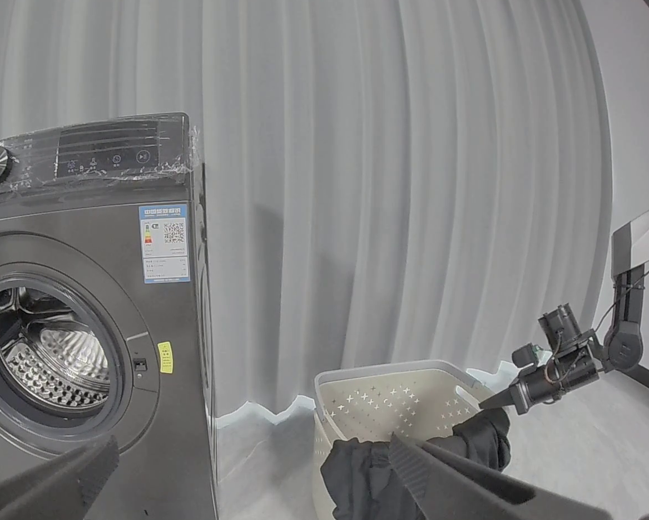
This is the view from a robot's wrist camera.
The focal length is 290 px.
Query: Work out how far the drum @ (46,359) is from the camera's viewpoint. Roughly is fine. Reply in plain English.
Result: Approximately 0.48 metres.
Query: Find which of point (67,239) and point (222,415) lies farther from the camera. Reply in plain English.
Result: That's point (222,415).
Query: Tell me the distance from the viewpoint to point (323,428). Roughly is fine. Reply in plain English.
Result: Maybe 0.50 metres.
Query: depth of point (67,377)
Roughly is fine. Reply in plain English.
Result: Roughly 0.48 metres from the viewpoint.
